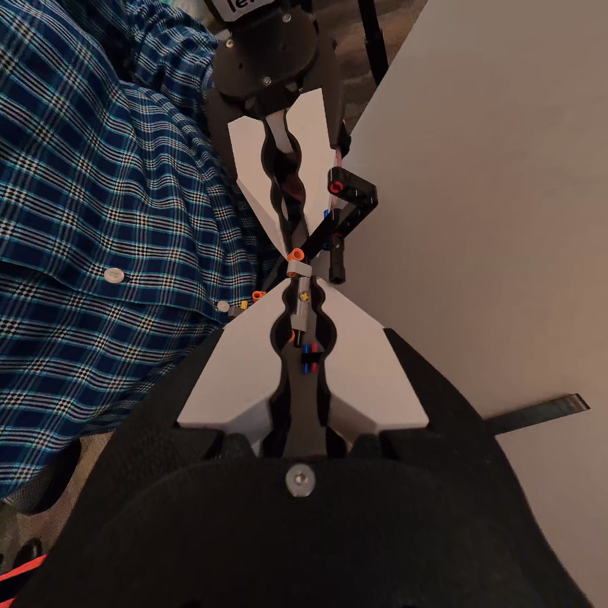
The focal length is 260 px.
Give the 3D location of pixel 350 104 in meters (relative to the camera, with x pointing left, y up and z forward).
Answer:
(-0.260, 1.125, 1.440)

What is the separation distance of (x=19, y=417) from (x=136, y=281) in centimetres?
8.9

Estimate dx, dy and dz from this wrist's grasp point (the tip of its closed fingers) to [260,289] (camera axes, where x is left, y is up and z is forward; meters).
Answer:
(0.047, 0.001, 0.119)

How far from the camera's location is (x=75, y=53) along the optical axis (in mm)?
135

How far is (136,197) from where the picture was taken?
0.514 feet

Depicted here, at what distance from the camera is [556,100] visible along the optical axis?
0.192 meters

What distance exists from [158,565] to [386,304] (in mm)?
187

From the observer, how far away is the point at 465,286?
0.178 meters

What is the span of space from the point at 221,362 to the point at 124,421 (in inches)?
1.07

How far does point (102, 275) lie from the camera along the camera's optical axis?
5.56 inches

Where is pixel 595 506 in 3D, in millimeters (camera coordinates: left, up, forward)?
(-136, -94, 119)

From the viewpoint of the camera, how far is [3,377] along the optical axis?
0.126 meters

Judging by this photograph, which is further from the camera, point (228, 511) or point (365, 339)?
point (365, 339)

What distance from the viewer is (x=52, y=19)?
130 mm

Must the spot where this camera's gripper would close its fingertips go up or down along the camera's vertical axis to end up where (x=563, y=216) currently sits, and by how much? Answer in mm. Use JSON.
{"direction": "up", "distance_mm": 42}

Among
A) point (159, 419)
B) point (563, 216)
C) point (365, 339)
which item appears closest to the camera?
point (159, 419)

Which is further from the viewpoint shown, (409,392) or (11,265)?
(11,265)

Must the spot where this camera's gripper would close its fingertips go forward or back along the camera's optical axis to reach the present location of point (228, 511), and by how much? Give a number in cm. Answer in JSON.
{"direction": "back", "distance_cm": 10.7}

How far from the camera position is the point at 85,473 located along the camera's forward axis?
1.326 m

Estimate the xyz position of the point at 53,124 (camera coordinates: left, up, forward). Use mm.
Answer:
(123, 88, 125)

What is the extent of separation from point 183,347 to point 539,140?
30.1 cm

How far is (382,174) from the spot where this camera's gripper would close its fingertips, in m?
0.164

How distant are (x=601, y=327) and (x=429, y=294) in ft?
0.286

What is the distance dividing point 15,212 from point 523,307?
0.270 metres

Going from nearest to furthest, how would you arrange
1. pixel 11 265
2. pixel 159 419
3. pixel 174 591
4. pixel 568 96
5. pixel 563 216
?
pixel 174 591 → pixel 159 419 → pixel 11 265 → pixel 563 216 → pixel 568 96

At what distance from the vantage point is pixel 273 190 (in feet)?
0.518

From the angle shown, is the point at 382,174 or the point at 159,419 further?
the point at 382,174
